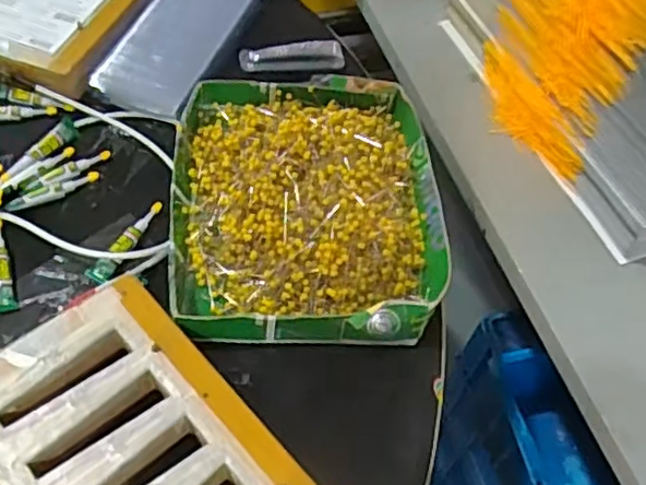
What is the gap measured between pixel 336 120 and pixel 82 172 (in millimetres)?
227

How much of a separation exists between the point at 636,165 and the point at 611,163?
2.5 cm

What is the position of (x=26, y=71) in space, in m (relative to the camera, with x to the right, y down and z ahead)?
(-0.275, -0.159, 0.634)

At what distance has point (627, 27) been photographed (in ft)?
1.750

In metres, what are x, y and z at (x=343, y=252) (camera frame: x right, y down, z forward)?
(0.015, 0.008, 0.528)

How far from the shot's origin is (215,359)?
1.637 feet

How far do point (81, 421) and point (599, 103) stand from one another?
1.529ft

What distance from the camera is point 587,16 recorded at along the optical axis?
0.562 meters

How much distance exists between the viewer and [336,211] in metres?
0.539

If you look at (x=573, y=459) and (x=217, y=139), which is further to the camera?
(x=573, y=459)

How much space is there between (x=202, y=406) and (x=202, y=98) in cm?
31.2

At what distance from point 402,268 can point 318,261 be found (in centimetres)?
7.0

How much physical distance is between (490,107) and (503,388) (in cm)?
29.2

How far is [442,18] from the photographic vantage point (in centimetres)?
75.1

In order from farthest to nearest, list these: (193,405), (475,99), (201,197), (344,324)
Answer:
(475,99) → (201,197) → (344,324) → (193,405)

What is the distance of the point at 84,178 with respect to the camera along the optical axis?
0.595 meters

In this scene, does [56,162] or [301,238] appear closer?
[301,238]

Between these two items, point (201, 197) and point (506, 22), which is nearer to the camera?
point (201, 197)

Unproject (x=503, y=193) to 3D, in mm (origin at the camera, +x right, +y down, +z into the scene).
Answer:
(165, -44, 631)

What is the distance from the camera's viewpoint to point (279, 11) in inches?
30.10

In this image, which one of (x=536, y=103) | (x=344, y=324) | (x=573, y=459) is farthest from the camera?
(x=573, y=459)

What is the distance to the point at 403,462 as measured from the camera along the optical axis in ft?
1.565

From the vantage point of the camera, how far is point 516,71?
2.159 ft
